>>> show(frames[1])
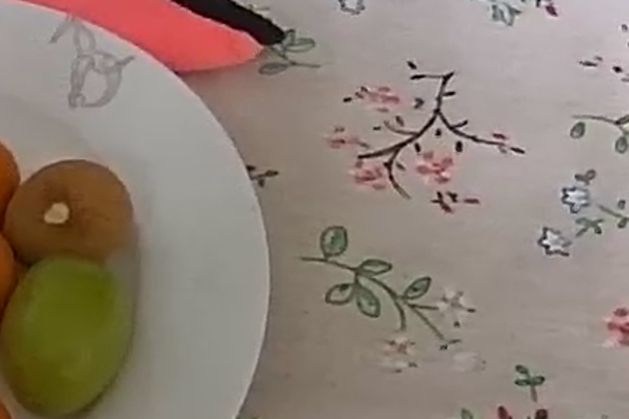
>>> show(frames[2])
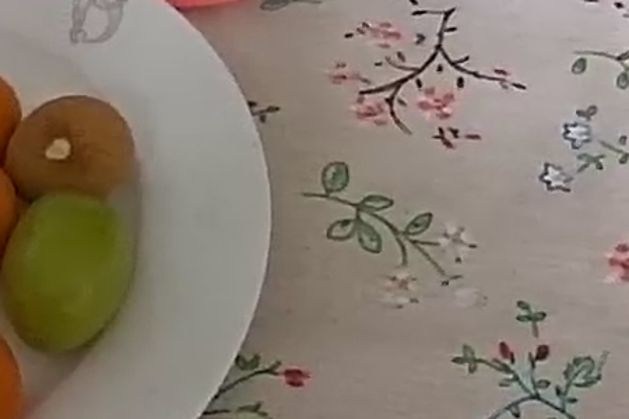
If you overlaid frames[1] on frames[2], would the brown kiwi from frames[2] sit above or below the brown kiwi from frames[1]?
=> above
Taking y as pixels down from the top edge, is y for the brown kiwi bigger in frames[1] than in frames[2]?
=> yes
